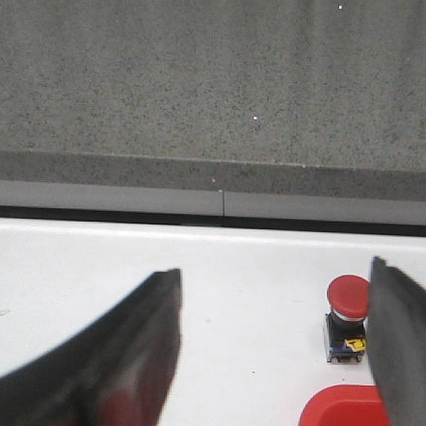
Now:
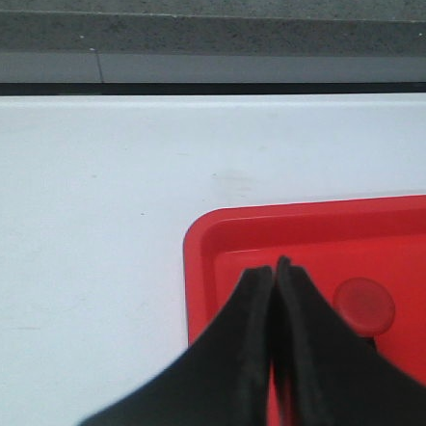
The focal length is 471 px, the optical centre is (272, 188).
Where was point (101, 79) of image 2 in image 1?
[222, 213]
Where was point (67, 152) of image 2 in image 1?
[187, 291]
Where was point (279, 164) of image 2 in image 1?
hidden
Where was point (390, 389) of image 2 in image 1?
on the gripper
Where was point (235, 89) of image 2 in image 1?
[352, 228]
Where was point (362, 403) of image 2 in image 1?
on the gripper
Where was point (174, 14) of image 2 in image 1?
[303, 164]
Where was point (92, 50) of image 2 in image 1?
[220, 191]
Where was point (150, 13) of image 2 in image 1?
[280, 163]
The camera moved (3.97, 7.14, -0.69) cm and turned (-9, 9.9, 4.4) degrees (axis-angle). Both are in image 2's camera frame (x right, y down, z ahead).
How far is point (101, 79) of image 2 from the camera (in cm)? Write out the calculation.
Match in image 1: (222, 213)
Lens distortion: small
With the camera's turn undone = (222, 213) rotated by (9, -9.9, -4.4) degrees = (136, 145)
Shift in y = 145 - 79 = 66 px
Pixels from centre = 145 - 188 = -43 px
Depth = (focal length * move down - pixels from centre * move ahead) / shift = (471 * 7.14 - (-43) * (-0.69)) / 66 = (3362.94 - 29.67) / 66 = 3333.27 / 66 = 50.5 cm
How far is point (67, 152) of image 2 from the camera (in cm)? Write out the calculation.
Match in image 1: (187, 291)
Lens distortion: small
With the camera's turn undone = (187, 291) rotated by (9, -9.9, -4.4) degrees = (108, 228)
Shift in y = 228 - 152 = 76 px
Pixels from centre = 228 - 188 = 40 px
Depth = (focal length * move down - pixels from centre * move ahead) / shift = (471 * 7.14 - 40 * (-0.69)) / 76 = (3362.94 - (-27.6)) / 76 = 3390.54 / 76 = 44.6 cm
